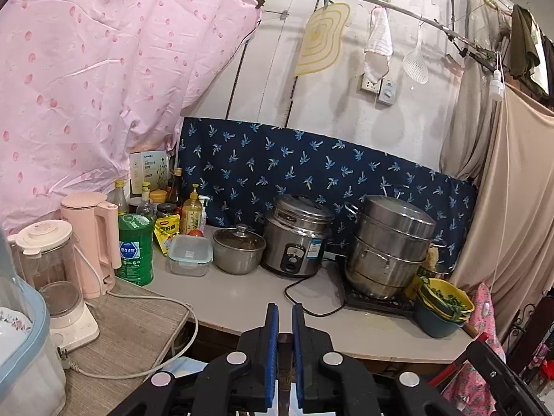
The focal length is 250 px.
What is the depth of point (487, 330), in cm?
76.0
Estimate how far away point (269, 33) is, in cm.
86.5
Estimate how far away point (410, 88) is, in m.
0.925
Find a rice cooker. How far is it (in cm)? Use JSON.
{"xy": [298, 225], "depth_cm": 82.2}
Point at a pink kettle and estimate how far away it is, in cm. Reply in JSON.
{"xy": [91, 216], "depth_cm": 41.9}
